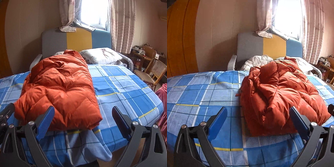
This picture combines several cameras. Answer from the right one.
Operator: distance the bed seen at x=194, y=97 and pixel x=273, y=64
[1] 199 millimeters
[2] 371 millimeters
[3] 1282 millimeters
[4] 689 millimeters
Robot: 2
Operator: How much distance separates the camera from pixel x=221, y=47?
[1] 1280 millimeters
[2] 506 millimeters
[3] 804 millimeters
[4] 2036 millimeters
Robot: 1
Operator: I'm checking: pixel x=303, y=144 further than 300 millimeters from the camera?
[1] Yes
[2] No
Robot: 2
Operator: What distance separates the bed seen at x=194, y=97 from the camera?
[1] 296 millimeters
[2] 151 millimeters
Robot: 1
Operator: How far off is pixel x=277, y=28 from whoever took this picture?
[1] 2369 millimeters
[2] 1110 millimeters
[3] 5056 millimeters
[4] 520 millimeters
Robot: 2
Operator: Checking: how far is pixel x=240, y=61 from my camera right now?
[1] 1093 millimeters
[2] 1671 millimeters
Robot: 1
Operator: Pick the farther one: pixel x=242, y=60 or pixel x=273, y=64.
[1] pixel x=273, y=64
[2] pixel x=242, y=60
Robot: 2
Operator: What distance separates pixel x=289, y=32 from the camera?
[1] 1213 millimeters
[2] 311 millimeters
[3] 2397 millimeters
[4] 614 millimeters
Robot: 1
